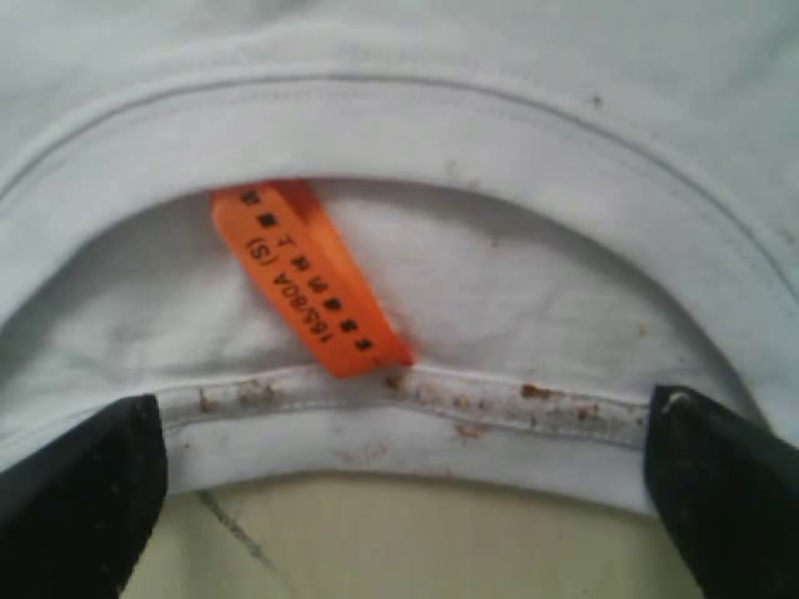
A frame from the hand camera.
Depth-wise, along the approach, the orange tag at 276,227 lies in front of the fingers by 0.006 m.
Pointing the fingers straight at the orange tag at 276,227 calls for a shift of 0.023 m left and 0.040 m up.
